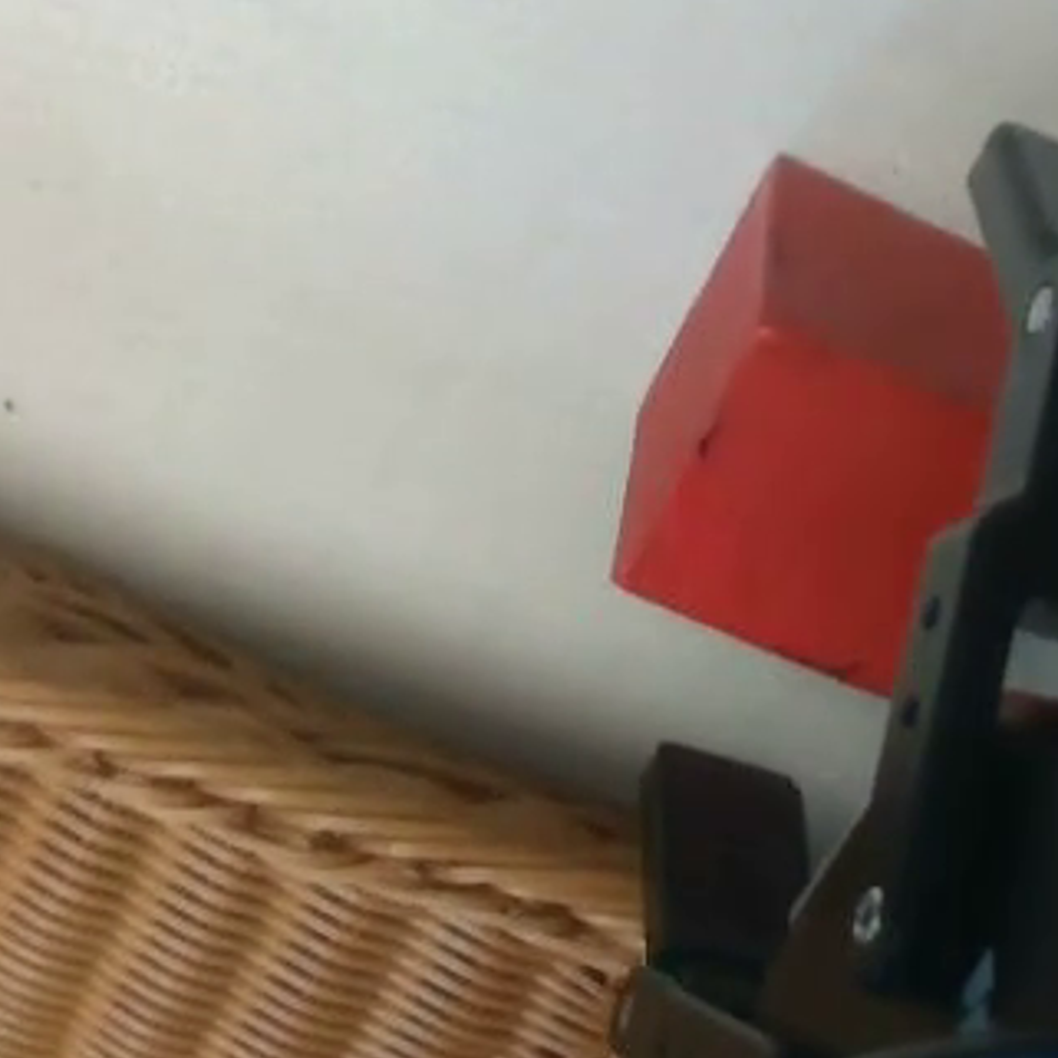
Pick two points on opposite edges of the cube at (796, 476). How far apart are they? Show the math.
Actual size ≈ 6.5 cm
Edges: (728, 631), (912, 218)
Size in the image = √((912 - 728)² + (631 - 218)²) = 452 px
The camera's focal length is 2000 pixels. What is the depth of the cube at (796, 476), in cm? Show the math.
Depth = focal length · actual size / size in the image = 2000 · 6.5 / 452 = 28.8 cm
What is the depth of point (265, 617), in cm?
35.2
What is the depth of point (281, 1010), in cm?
39.9
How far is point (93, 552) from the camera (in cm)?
34.5
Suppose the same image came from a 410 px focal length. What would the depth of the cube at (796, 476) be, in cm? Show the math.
Depth = focal length · actual size / size in the image = 410 · 6.5 / 452 = 5.9 cm
